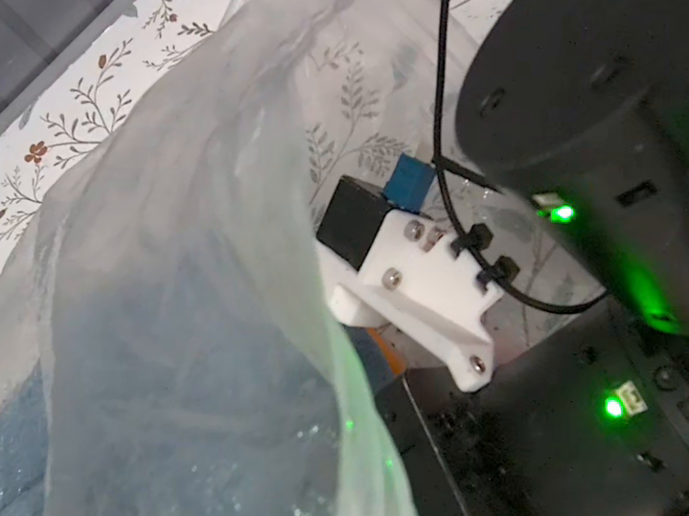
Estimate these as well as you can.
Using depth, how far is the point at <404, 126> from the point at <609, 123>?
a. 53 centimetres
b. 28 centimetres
b.

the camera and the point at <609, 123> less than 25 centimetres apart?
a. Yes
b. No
a.

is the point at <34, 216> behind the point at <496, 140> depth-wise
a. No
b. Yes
b.

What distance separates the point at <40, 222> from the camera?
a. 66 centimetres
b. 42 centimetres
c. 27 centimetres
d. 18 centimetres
b.

